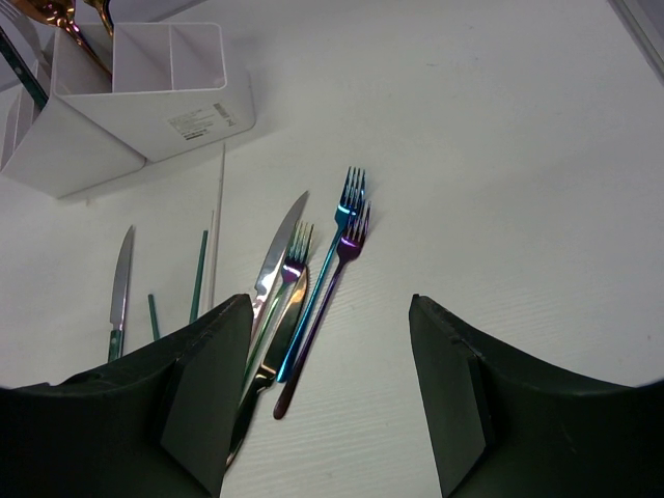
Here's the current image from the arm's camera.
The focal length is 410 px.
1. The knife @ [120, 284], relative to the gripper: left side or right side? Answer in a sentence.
For alignment with the knife @ [120, 284], the direction of travel is left.
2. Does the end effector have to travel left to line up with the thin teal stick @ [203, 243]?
yes
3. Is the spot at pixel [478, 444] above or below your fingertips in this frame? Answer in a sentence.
In the frame, the spot at pixel [478, 444] is below the fingertips.
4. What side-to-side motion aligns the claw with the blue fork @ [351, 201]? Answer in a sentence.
Seen from the wrist camera, the blue fork @ [351, 201] is offset from the fingertips by 0.021m right.
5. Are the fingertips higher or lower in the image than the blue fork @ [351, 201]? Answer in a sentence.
The fingertips are lower in the image.
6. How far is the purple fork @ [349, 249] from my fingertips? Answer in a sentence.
The distance separating the purple fork @ [349, 249] from the fingertips is 0.239m.
